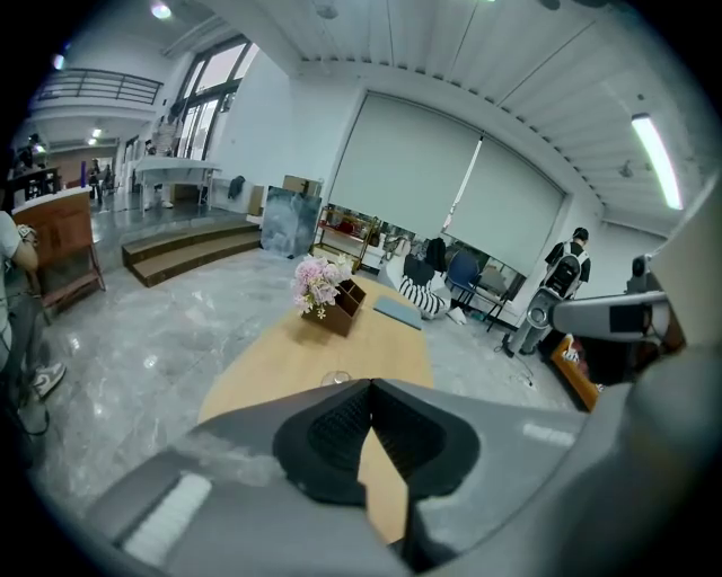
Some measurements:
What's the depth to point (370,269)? 2.39m, roughly.
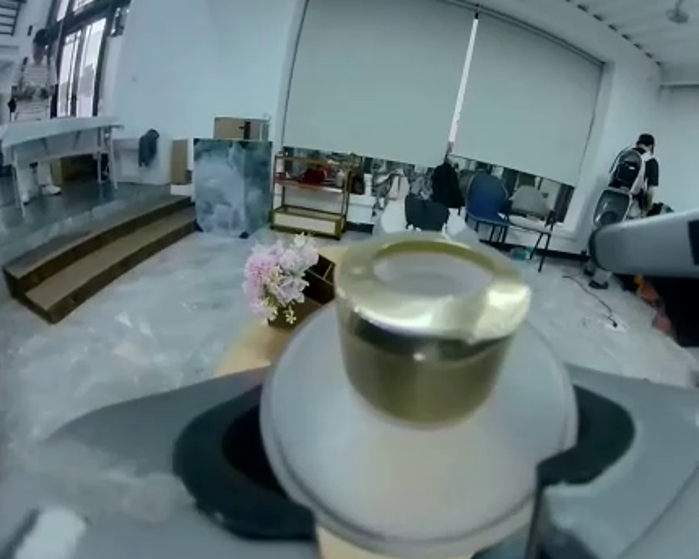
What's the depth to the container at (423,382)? 0.06m, roughly.
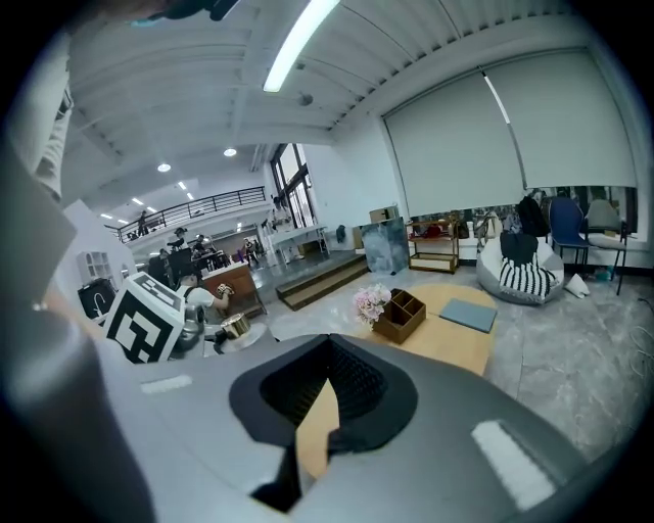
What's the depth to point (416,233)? 2.22m, roughly.
